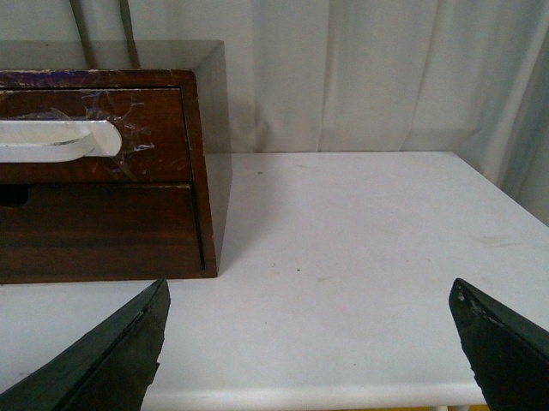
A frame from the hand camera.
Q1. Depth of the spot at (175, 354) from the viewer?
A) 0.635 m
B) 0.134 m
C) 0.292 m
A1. C

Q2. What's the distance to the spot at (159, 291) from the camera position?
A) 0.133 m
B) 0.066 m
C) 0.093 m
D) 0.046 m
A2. C

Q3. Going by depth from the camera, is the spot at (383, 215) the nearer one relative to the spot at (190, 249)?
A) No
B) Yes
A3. A

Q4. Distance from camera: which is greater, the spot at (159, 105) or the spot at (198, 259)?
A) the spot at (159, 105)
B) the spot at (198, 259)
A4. B

